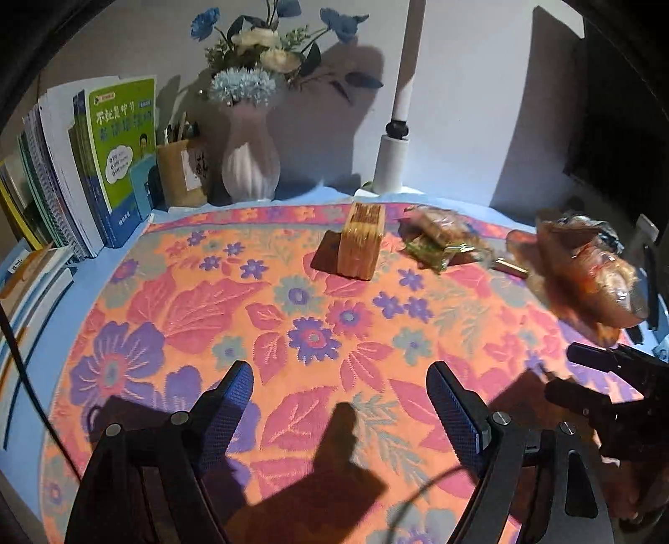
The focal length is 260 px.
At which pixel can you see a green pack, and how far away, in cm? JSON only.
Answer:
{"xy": [431, 251], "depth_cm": 26.9}

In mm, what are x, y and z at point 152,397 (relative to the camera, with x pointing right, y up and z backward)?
(-135, -74, -142)

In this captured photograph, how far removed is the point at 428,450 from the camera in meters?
0.140

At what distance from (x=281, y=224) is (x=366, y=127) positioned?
0.244m

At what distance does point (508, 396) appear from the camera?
6.59 inches

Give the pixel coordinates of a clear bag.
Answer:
(439, 224)

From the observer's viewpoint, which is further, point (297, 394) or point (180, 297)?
point (180, 297)

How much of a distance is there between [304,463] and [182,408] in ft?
0.298

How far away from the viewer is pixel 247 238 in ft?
0.943

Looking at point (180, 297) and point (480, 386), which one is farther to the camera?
point (180, 297)

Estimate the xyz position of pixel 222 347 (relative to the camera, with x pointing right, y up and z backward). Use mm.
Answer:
(-88, -40, -183)

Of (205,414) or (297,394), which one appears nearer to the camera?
(205,414)

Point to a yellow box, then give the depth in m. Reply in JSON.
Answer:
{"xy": [362, 241], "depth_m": 0.223}

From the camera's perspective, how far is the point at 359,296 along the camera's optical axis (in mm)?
238

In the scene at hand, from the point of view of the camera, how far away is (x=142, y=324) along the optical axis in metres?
0.184

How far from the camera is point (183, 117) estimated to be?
26.9cm

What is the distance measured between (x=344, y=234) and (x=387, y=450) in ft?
0.573

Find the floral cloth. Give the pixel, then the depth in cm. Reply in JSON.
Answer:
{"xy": [293, 335], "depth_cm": 20.0}

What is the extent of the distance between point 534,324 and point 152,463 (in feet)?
1.091

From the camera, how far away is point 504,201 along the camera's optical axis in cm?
47.0

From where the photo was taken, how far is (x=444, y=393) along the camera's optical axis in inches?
3.56
